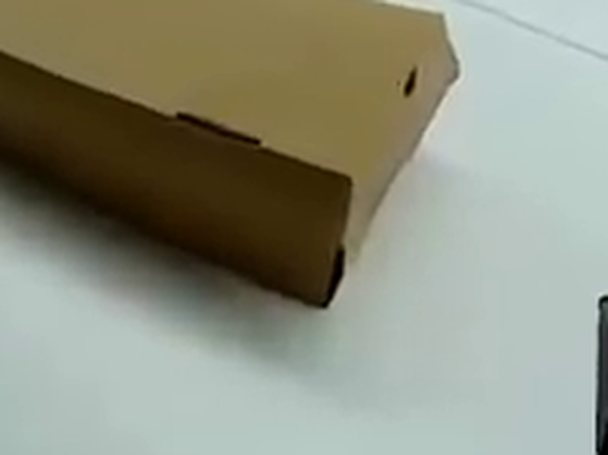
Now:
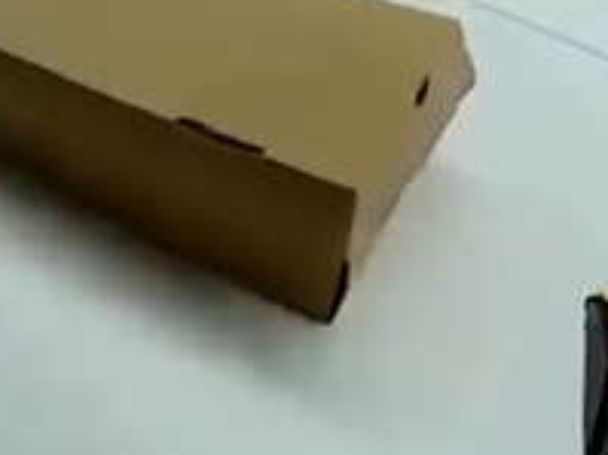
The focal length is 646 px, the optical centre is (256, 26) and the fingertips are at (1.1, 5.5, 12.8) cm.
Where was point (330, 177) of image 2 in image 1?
[326, 165]
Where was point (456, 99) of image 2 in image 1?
[442, 90]
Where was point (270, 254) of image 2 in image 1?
[266, 244]
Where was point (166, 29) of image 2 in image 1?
[160, 29]
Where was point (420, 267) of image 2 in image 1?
[409, 256]
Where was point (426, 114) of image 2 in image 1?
[414, 105]
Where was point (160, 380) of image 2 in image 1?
[163, 368]
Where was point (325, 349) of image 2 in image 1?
[323, 335]
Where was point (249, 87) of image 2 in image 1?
[241, 83]
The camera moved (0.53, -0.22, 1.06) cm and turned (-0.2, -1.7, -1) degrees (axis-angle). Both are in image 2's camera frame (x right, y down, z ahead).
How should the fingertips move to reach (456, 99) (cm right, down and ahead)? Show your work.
In image 1: (442, 90)
Lens distortion: small
Corrected for the turn = (442, 90) rotated by (0.2, 1.7, 1) degrees = (462, 92)
Parallax in y = 92 − 99 = -7 px, too small to triangulate
Estimated depth ≈ 33.5 cm
Right of the camera ≈ 10.8 cm
Down from the camera ≈ 4.0 cm
Offset = (right, down, depth) − fingertips = (10.8, 4.0, 33.5) − (1.1, 5.5, 12.8) = (9.7, -1.5, 20.7) cm
Would closing now pinch that exact spot? no
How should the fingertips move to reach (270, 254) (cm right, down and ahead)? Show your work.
In image 1: (266, 244)
Lens distortion: too large to triangulate
Estimated depth ≈ 27.1 cm
Right of the camera ≈ 0.6 cm
Down from the camera ≈ 10.1 cm
Offset = (right, down, depth) − fingertips = (0.6, 10.1, 27.1) − (1.1, 5.5, 12.8) = (-0.5, 4.6, 14.3) cm
Would closing now pinch that exact spot? no
